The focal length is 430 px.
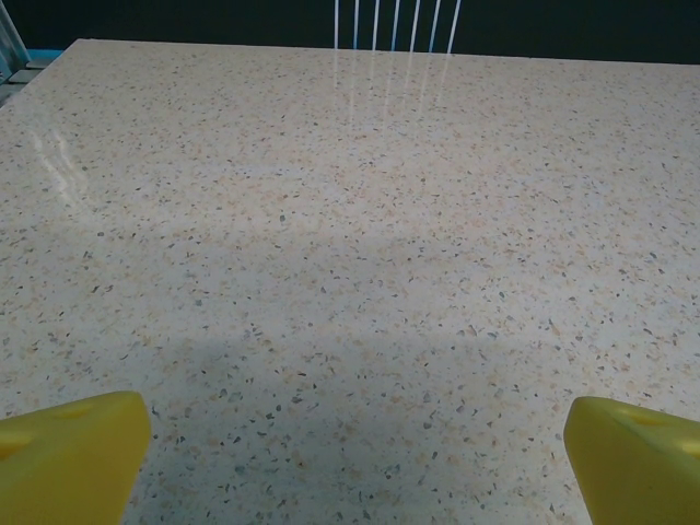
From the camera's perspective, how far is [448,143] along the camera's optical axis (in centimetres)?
30.5

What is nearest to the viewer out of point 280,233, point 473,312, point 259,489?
point 259,489

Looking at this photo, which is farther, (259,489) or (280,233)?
(280,233)

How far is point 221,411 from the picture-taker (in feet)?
0.55

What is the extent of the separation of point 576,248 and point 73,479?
24.6 centimetres

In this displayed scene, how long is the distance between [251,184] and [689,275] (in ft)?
0.84

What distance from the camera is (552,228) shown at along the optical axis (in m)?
0.25

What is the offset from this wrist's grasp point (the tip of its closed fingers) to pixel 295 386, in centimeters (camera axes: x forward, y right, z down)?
(8.4, -2.4, 1.8)

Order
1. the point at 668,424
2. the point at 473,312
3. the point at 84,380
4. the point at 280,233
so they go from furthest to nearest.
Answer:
the point at 280,233 > the point at 473,312 > the point at 84,380 > the point at 668,424

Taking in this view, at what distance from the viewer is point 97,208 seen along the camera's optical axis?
0.24 meters

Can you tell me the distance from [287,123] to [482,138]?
145mm

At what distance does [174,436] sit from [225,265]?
3.46 inches

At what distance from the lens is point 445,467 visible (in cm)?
15.8

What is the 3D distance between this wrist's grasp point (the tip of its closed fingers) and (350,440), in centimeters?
7.8

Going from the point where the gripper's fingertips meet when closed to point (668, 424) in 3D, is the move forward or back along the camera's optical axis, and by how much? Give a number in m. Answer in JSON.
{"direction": "back", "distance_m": 0.018}

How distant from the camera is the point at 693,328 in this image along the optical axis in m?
0.20

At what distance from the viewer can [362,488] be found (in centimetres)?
15.2

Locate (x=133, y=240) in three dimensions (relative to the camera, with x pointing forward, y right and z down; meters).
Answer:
(0.229, -0.117, -0.012)

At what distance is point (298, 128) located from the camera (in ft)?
1.02

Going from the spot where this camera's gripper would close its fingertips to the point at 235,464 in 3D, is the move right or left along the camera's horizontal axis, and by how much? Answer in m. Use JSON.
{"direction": "left", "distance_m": 0.043}

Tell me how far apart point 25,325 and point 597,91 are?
0.45 metres

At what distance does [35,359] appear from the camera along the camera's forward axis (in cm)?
18.0

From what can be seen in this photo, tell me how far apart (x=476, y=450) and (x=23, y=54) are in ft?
1.67

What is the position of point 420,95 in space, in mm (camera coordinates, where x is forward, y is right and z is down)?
(354, 59, -138)

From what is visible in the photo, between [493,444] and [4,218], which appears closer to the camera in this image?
[493,444]

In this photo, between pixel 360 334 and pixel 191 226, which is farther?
pixel 191 226

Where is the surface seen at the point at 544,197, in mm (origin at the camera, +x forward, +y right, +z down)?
(269, 123, -41)
